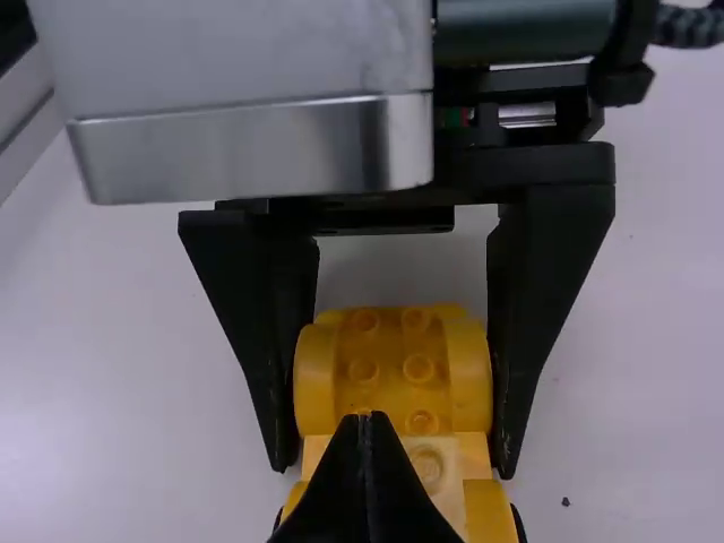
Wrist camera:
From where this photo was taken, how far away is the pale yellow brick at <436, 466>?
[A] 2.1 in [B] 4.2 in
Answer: [B]
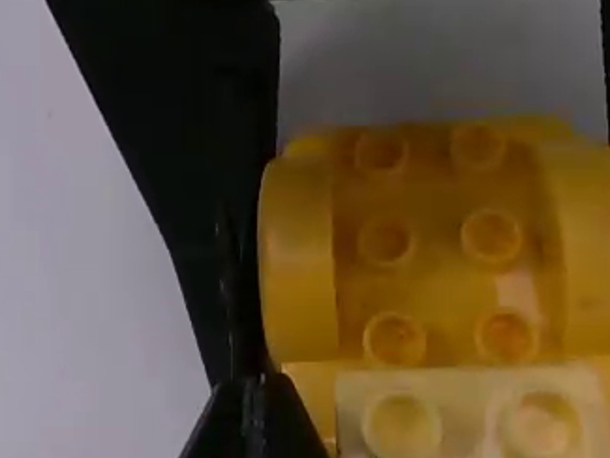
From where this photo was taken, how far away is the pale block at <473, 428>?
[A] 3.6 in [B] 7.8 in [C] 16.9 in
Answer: [A]
